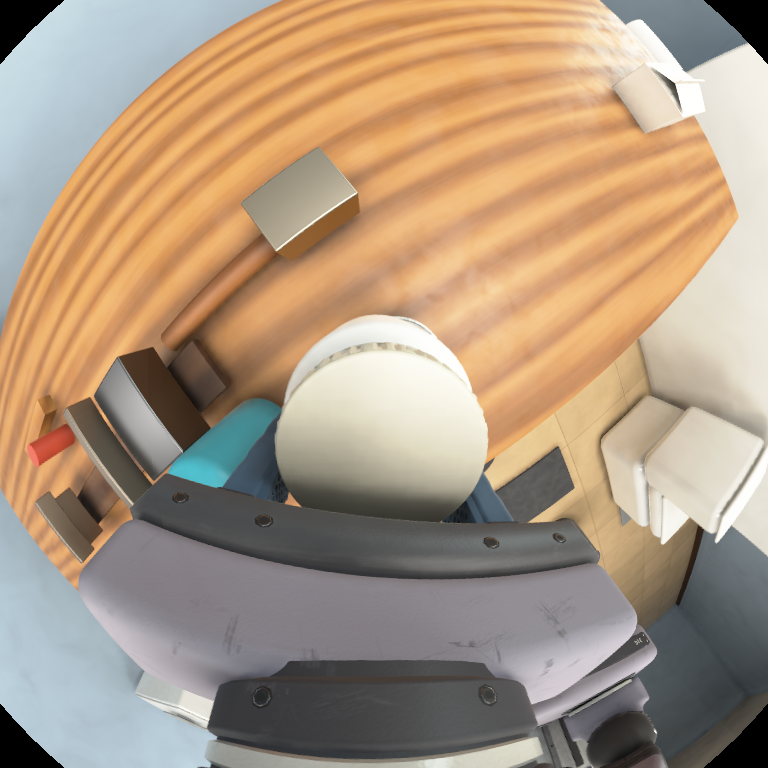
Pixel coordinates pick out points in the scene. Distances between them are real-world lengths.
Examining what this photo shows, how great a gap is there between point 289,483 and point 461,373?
0.074 meters

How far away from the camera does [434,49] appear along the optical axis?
0.620ft

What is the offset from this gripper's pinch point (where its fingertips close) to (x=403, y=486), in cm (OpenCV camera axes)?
(1.7, 1.0, -11.4)

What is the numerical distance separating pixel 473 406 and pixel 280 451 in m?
0.060

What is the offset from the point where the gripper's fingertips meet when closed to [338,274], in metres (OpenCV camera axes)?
(-0.031, -0.124, 0.055)

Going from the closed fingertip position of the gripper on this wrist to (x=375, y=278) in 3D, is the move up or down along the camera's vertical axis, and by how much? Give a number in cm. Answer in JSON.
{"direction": "up", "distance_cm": 12.0}

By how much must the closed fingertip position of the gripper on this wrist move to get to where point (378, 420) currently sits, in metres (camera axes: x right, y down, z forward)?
(0.009, -0.013, -0.120)

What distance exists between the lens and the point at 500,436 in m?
0.313

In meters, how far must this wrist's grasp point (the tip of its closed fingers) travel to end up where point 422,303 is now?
0.127

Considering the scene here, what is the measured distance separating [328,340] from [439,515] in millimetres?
75

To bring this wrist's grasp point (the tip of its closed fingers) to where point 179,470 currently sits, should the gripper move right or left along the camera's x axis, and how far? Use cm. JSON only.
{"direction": "left", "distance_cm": 12.1}

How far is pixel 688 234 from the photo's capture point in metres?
0.250

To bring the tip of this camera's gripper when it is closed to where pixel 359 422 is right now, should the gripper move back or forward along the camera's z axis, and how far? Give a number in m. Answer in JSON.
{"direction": "back", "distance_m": 0.120}

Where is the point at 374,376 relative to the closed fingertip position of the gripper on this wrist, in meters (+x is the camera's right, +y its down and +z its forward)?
(0.008, -0.025, -0.124)

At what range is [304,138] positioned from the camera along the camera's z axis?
22.2 cm

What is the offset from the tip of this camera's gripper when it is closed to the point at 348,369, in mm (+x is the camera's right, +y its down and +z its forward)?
(1, -27, -125)

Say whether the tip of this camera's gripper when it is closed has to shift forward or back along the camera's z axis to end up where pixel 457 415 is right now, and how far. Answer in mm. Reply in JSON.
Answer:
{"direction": "back", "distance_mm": 120}

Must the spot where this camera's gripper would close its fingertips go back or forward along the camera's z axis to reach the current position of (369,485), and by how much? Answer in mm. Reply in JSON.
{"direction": "back", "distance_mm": 114}

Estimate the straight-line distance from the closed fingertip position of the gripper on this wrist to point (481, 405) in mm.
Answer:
147

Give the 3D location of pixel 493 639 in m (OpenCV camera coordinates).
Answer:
(0.020, 0.048, 0.039)
